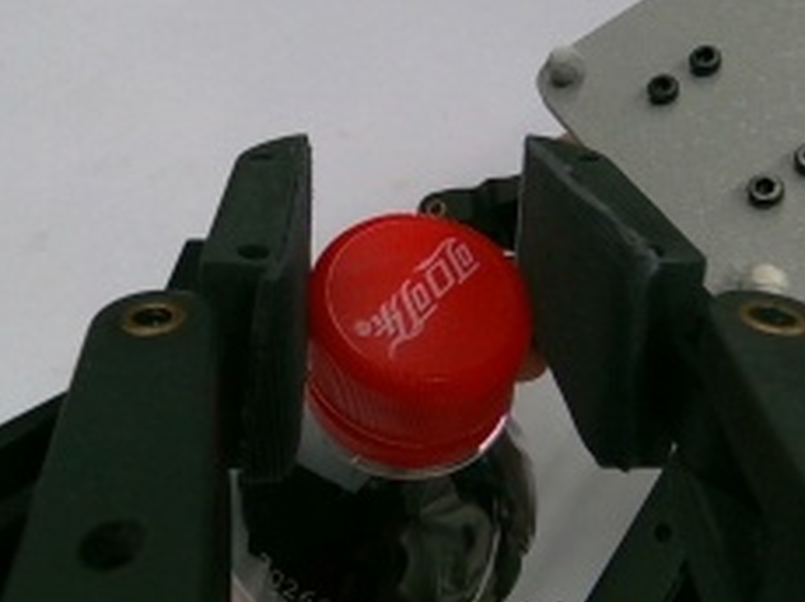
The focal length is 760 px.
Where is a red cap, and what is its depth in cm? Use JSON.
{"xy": [418, 334], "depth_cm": 10.2}
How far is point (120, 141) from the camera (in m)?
0.373
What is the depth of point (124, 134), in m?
0.377
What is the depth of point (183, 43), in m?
0.424
